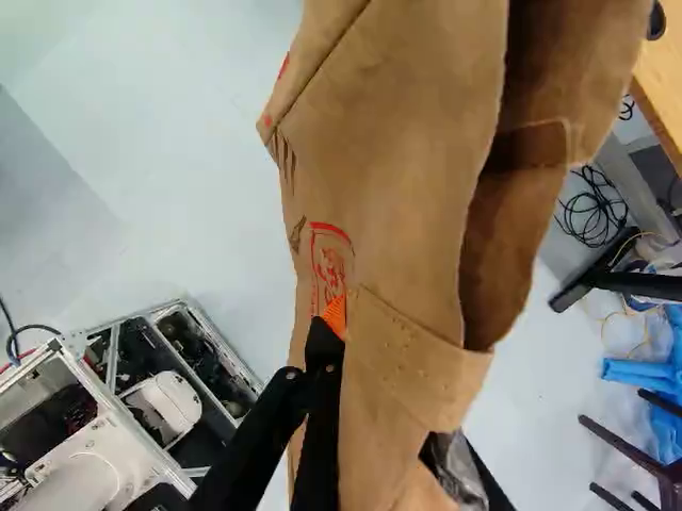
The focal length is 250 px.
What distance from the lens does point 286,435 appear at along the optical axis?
0.385 feet

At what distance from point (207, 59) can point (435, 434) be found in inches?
55.83

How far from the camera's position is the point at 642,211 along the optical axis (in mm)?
1134

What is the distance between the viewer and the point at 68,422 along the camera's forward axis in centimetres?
69.0

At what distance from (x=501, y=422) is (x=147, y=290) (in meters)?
1.718

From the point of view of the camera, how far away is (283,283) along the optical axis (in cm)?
109.5

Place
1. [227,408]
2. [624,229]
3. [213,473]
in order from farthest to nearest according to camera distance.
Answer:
[624,229] → [227,408] → [213,473]

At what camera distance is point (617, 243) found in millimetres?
1190

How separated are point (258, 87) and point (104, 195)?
2.496ft

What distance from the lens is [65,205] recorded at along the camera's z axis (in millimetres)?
1003

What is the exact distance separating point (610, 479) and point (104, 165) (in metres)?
2.913

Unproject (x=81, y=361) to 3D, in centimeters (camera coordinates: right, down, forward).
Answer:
(-54.4, 19.4, 50.4)

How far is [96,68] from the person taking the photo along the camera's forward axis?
3.222 feet

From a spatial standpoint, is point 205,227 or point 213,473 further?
point 205,227

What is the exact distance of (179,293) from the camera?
41.71 inches

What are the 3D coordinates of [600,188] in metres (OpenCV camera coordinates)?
(1.185, -0.365, 1.177)

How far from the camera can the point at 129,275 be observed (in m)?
1.042

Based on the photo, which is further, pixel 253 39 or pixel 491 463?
pixel 491 463

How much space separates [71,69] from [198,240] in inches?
33.59

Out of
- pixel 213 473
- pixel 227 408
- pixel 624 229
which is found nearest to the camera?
pixel 213 473

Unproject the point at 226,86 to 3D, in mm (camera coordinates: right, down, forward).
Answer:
(-499, -726, 1022)

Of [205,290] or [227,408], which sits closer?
[227,408]

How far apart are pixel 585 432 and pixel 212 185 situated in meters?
2.163
